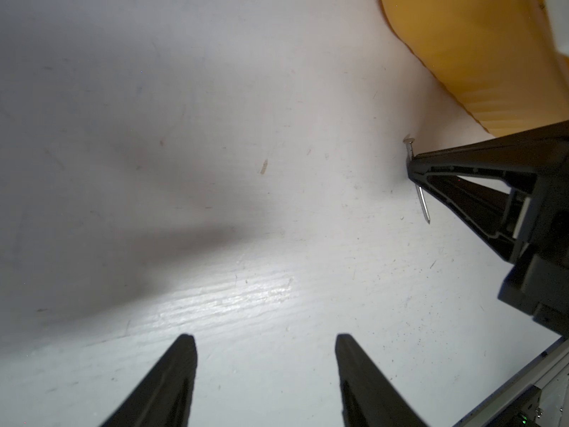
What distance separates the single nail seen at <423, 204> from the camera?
20.3 cm.
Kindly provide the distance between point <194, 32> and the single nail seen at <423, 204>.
19.5 cm.
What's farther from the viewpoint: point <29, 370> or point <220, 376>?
Point <220, 376>.
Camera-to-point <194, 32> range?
10.1 cm.
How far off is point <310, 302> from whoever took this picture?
16.0 cm.
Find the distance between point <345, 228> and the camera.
16.5 cm.
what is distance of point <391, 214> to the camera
18.6 cm.
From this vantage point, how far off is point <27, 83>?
7.8 cm.
